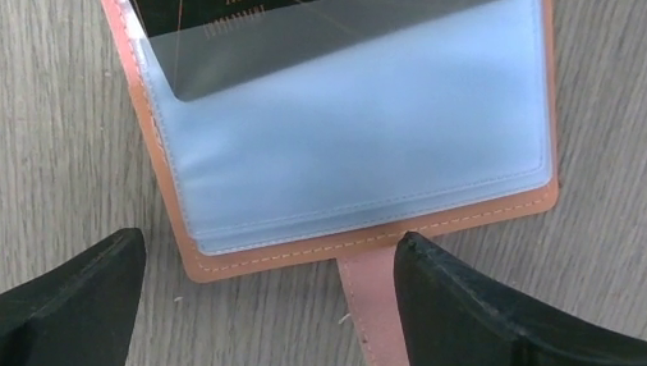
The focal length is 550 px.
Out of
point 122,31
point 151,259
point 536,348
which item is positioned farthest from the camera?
point 151,259

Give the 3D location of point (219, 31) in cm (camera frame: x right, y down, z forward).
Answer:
(-2.4, -3.5, 12.4)

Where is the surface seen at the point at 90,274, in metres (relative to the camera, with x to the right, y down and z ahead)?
(-0.046, 0.018, 0.106)

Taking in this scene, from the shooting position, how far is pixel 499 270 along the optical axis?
16.8 cm

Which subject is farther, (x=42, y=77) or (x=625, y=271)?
(x=625, y=271)

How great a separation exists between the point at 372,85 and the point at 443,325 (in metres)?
0.057

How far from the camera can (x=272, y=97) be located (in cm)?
13.1

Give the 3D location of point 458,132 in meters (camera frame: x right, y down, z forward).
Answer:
(0.033, -0.013, 0.142)

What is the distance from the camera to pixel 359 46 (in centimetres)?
12.9

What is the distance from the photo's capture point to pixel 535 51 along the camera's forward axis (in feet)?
0.447

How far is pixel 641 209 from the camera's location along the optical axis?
0.543 ft

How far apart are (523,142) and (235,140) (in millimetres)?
72

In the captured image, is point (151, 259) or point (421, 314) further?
point (151, 259)

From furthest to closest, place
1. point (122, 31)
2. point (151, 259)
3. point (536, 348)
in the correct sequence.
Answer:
point (151, 259) → point (122, 31) → point (536, 348)

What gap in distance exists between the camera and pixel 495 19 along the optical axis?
132 millimetres

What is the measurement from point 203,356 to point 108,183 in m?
0.063

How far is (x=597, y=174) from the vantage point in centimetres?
15.9

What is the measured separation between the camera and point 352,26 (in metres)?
0.127

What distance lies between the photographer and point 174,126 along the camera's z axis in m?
0.131

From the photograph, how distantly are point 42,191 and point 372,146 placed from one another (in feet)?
0.290

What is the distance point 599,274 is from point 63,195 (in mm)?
157

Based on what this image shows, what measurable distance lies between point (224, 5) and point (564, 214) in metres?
0.111

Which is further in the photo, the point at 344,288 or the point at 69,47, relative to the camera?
the point at 344,288
